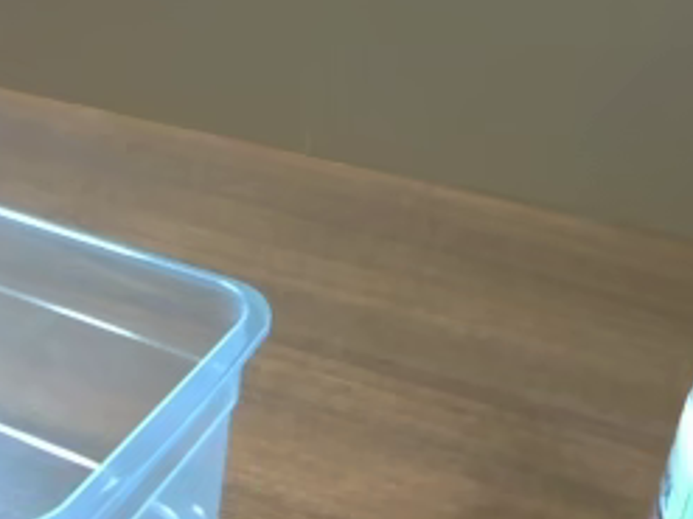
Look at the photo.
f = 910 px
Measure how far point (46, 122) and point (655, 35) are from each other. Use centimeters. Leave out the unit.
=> 42.9
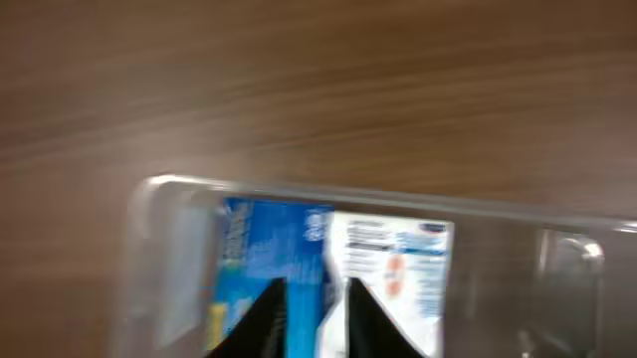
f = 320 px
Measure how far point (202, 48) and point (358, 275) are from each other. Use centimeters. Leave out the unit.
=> 23.2
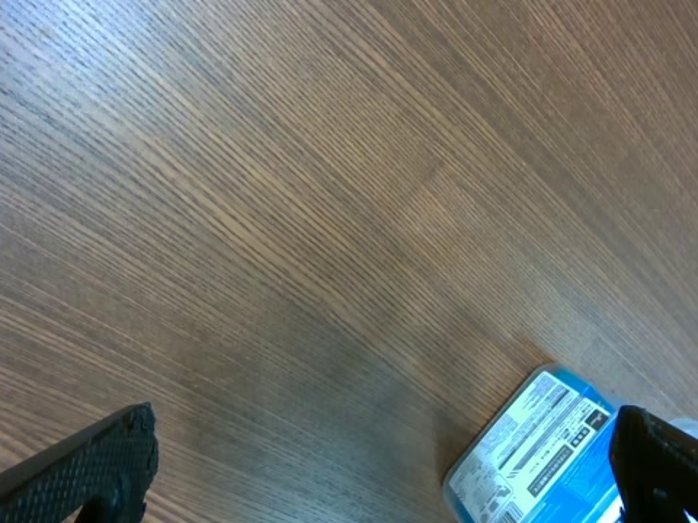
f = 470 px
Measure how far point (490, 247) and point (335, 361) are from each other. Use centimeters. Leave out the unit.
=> 10.6
